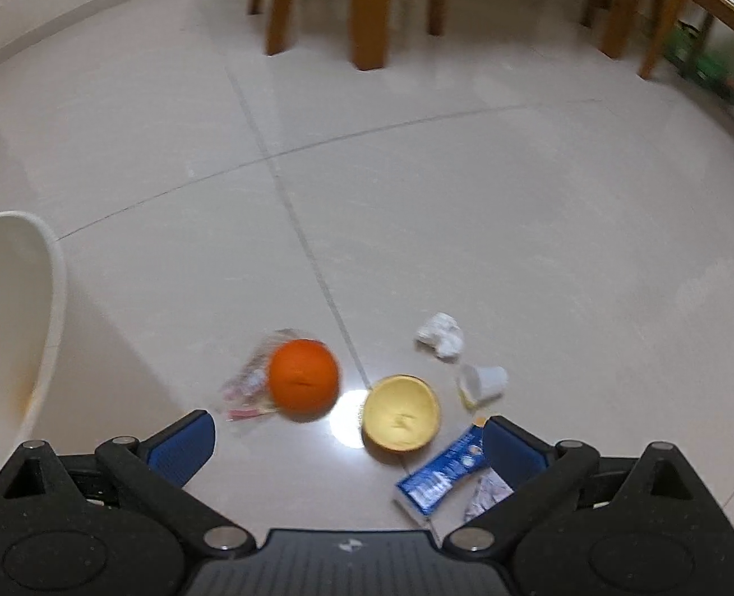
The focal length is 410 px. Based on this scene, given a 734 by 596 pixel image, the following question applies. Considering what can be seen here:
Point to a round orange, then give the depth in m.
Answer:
(303, 379), 0.398 m

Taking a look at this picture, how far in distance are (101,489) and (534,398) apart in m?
0.45

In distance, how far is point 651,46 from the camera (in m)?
0.83

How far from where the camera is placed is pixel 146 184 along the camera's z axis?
60.3cm

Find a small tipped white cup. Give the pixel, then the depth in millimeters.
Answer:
(483, 385), 413 millimeters

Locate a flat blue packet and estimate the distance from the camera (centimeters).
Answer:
[441,477], 34.6 centimeters

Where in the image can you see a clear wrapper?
(247, 385)

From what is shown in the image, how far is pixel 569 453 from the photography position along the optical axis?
83 mm

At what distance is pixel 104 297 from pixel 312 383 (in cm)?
33.3

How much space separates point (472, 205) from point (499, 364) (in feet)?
0.80

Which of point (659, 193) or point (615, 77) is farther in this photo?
point (615, 77)

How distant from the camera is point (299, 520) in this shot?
370 mm

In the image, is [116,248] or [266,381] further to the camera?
[116,248]

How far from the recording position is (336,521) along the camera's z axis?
369 mm

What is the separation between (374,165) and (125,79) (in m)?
0.73

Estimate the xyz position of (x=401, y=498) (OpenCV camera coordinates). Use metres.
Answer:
(0.033, 0.183, 0.352)

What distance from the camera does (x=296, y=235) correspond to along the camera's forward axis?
0.55 meters

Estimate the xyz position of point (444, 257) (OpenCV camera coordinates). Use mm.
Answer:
(101, -53, 532)

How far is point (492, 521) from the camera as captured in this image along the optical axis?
0.06 meters

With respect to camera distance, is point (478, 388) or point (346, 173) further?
point (346, 173)

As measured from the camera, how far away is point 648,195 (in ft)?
2.06
